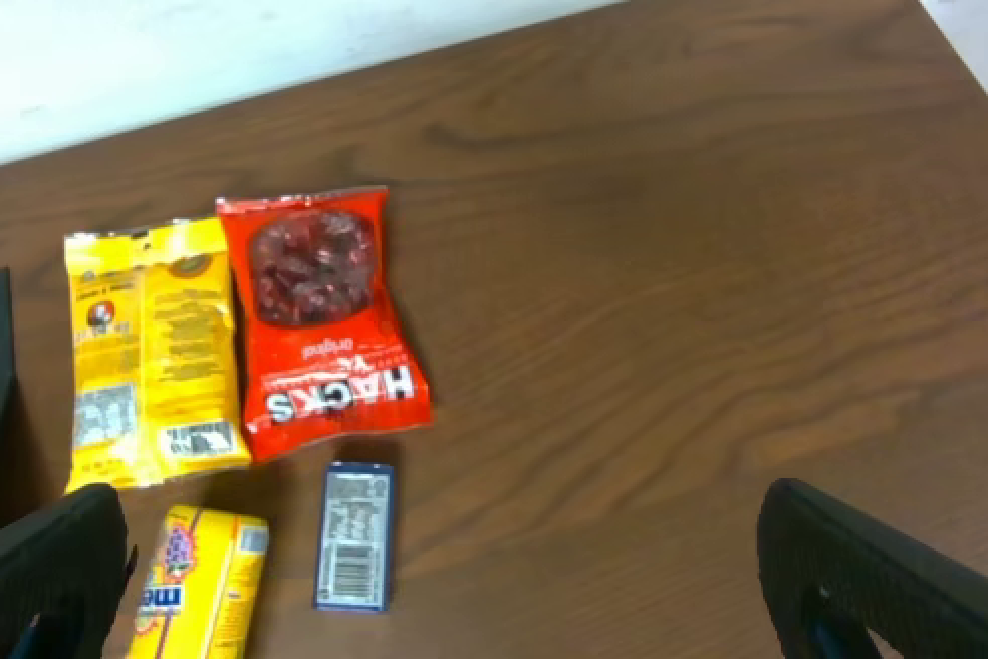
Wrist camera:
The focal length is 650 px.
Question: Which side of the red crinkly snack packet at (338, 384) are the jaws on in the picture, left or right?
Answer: Right.

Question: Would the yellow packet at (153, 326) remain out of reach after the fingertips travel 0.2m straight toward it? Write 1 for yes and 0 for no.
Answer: 1

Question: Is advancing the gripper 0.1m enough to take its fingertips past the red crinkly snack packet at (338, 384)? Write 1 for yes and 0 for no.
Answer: 0

